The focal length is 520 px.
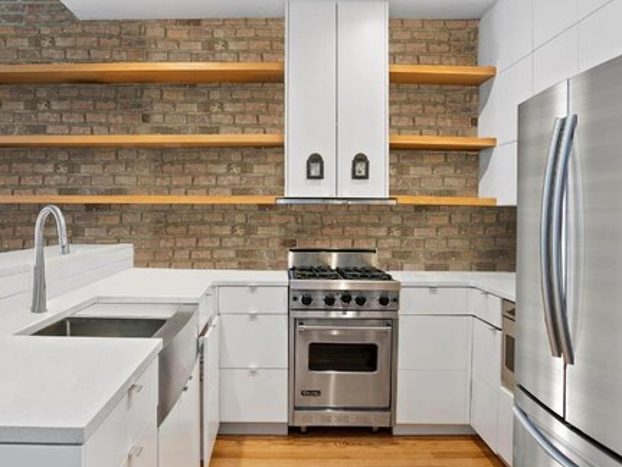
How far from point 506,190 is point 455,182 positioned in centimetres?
50

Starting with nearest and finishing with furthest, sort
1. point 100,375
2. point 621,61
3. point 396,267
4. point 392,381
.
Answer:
point 100,375 < point 621,61 < point 392,381 < point 396,267

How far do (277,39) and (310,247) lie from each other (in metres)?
1.48

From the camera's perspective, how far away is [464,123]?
382 centimetres

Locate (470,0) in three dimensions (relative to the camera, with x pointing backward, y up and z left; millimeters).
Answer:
(-3447, 1513, -1028)

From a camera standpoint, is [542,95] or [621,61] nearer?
[621,61]

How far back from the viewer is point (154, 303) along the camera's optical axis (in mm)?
2201

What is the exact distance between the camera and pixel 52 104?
3.62 meters

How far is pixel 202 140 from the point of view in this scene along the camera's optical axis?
337 centimetres

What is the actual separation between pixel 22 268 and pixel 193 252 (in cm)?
185

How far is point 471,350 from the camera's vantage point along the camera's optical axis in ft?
10.5

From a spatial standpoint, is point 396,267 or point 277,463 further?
point 396,267

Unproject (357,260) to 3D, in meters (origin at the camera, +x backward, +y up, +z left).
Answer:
(-3.71, -0.19, -0.32)

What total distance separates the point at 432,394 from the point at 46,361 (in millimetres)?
2520

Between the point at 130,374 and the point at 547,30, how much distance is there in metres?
2.67

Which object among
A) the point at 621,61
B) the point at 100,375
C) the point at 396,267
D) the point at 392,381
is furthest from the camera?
the point at 396,267

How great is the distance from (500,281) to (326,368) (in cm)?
117

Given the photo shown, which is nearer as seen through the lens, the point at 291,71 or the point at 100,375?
the point at 100,375

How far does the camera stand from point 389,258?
3.77 meters

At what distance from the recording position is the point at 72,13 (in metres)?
3.58

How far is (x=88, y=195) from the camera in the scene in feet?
11.9

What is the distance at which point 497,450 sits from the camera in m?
2.82

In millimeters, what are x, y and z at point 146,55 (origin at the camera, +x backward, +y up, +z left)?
(-3643, 1270, 1179)
